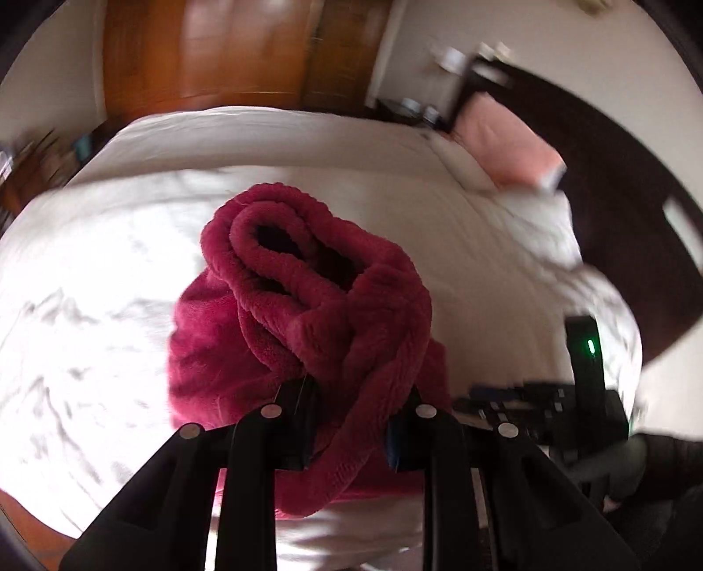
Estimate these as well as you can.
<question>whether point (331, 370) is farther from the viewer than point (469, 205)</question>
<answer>No.</answer>
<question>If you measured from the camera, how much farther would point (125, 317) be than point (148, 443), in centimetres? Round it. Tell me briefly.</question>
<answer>Point (125, 317) is farther by 8 centimeters.</answer>
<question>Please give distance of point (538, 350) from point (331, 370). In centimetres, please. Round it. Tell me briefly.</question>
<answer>That's roughly 45 centimeters.</answer>
